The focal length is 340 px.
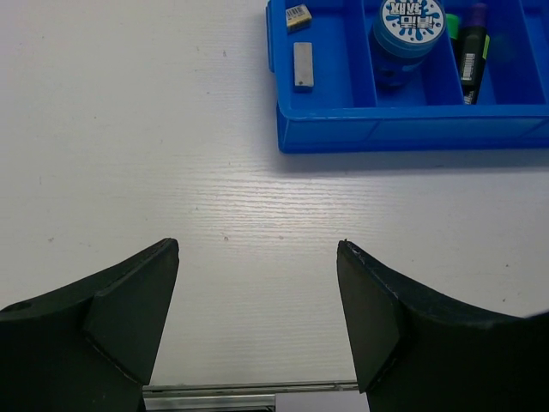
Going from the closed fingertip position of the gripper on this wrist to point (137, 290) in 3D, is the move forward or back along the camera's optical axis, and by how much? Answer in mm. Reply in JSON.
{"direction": "back", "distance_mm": 43}

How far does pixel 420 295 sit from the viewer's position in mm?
85

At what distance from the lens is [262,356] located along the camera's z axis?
31.0 centimetres

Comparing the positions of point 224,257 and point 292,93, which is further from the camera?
point 292,93

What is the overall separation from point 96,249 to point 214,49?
25.1 centimetres

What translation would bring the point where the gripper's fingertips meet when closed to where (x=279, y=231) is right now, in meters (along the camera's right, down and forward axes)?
(0.016, 0.005, 0.188)

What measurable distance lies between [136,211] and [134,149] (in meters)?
0.067

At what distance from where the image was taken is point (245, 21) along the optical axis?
0.392m

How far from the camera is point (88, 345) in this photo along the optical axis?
3.11 inches

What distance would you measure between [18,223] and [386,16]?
1.333ft

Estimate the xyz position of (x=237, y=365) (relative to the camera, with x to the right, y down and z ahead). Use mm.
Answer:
(-28, 143, 308)

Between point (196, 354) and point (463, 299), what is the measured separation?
0.863ft

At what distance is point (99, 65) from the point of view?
1.219 ft

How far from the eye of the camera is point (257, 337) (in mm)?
314

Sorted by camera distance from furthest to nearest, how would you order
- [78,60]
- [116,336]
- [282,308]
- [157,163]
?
1. [78,60]
2. [157,163]
3. [282,308]
4. [116,336]

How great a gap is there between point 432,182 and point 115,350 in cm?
34.8

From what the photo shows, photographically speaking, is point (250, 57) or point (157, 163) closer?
point (157, 163)

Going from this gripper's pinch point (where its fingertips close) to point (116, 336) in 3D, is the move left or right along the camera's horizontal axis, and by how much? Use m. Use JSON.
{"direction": "left", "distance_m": 0.037}

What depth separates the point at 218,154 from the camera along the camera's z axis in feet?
1.159

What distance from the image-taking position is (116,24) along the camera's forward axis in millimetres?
385

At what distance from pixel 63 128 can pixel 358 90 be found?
0.314 metres

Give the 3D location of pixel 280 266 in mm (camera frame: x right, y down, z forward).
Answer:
(13, 56, 329)

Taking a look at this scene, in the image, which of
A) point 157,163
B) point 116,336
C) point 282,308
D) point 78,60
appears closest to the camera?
point 116,336

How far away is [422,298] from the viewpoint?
0.083 meters

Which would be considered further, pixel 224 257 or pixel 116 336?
pixel 224 257

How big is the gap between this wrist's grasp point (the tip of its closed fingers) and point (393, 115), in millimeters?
192

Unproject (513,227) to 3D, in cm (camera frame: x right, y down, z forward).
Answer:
(25.6, 1.9, 34.8)
